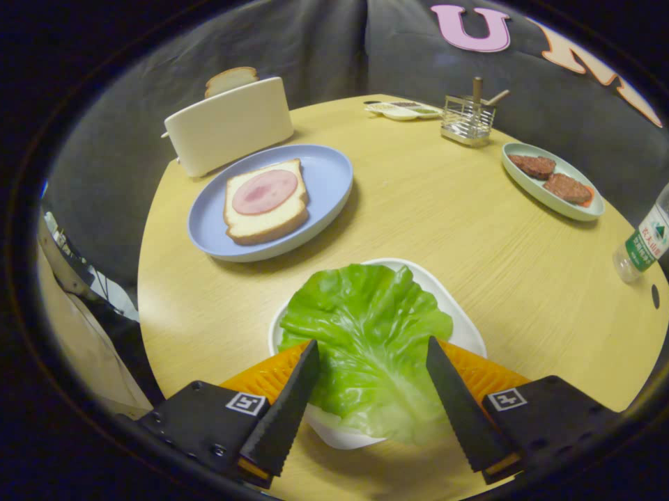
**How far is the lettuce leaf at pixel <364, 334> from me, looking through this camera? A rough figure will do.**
14 cm

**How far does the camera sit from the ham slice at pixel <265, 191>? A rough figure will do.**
25 cm

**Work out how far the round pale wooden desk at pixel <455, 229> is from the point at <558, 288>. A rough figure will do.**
14 cm

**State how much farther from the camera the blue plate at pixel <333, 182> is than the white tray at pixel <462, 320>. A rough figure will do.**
11 cm

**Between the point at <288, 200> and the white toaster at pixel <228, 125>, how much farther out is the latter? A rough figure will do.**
7 cm

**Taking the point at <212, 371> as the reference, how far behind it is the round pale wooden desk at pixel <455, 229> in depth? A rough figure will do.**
6 cm

